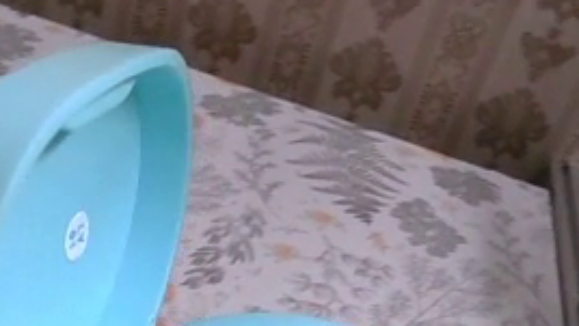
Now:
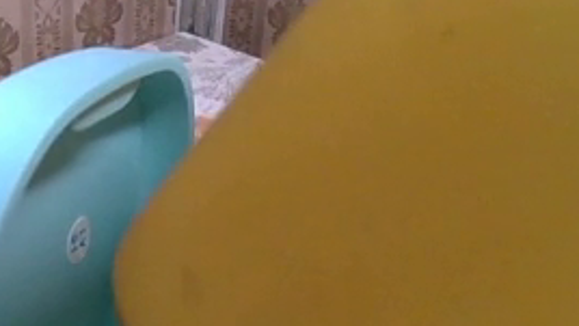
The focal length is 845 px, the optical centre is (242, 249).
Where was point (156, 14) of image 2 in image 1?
out of view
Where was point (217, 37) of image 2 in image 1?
out of view
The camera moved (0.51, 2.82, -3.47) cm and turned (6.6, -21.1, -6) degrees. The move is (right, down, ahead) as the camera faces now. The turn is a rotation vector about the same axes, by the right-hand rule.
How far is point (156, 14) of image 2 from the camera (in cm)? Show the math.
Match in image 1: out of view, so can't triangulate
Depth by eye ≈ 93.3 cm
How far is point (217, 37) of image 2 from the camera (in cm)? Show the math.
Match in image 1: out of view, so can't triangulate
Depth by eye ≈ 97.0 cm
